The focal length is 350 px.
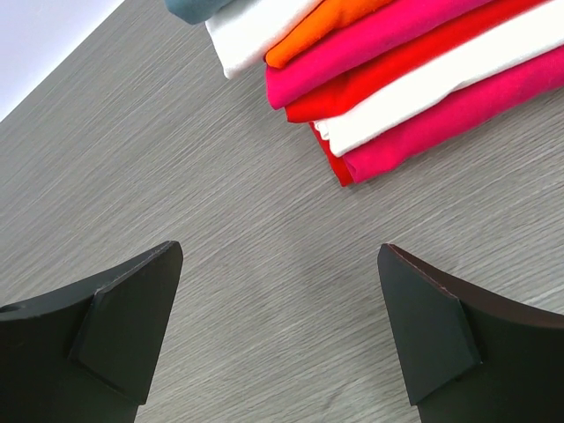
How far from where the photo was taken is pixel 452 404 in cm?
8.6

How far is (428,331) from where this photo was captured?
0.325 ft

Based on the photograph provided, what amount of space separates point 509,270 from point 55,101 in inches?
22.86

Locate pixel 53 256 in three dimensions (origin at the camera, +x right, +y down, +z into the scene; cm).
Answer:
(-26.6, 5.3, 39.5)

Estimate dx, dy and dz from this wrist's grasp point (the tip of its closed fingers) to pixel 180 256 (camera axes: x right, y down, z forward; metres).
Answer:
(-0.044, 0.002, 0.006)

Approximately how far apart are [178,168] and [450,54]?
255 millimetres

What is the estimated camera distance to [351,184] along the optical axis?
0.834 feet

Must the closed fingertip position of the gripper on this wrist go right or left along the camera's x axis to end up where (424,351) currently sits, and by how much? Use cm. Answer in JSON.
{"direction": "right", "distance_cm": 4.5}

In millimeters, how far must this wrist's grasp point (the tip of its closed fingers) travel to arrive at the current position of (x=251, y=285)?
128

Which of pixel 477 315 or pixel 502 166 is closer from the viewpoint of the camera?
pixel 477 315

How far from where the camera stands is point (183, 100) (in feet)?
1.199

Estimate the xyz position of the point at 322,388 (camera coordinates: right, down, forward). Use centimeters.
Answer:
(2.5, 11.6, 22.5)

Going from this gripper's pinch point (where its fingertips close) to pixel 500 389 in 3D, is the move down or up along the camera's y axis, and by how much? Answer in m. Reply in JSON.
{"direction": "down", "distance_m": 0.018}

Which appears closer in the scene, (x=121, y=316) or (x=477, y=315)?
(x=477, y=315)

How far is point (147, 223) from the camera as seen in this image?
339 mm

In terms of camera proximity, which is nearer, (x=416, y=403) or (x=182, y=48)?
(x=416, y=403)

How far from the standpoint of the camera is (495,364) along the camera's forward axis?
68mm

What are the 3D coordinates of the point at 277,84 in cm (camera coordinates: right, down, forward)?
(-0.3, -7.0, 19.0)

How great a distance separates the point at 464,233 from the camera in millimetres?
212

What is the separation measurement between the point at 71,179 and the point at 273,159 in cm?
28.3

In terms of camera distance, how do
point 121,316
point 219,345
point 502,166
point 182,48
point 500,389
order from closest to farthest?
point 500,389
point 121,316
point 502,166
point 219,345
point 182,48

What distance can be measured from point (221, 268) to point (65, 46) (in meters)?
0.460

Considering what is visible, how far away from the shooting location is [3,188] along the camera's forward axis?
0.492 meters

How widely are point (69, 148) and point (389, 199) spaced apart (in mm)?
412

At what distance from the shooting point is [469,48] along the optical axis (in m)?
0.169

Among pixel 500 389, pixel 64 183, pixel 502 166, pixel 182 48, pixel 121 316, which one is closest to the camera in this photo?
pixel 500 389

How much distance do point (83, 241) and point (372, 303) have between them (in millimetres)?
319
